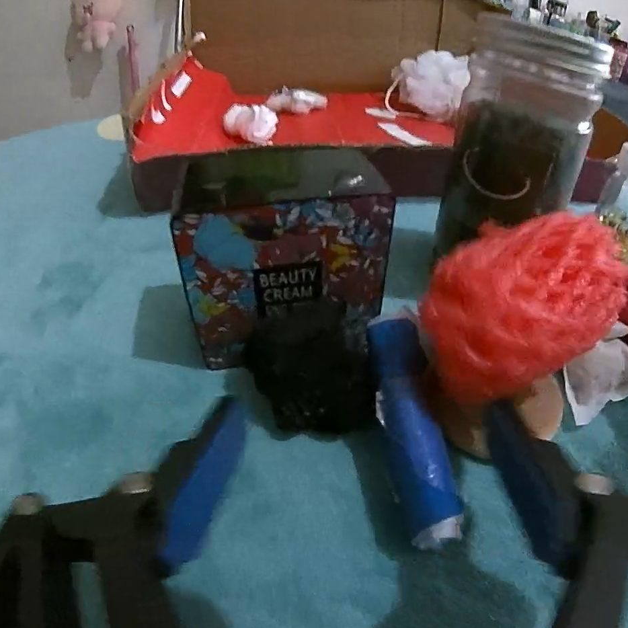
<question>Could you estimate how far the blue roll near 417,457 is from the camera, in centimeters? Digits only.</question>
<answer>10.6</answer>
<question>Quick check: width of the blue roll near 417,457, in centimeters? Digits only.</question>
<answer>1.7</answer>
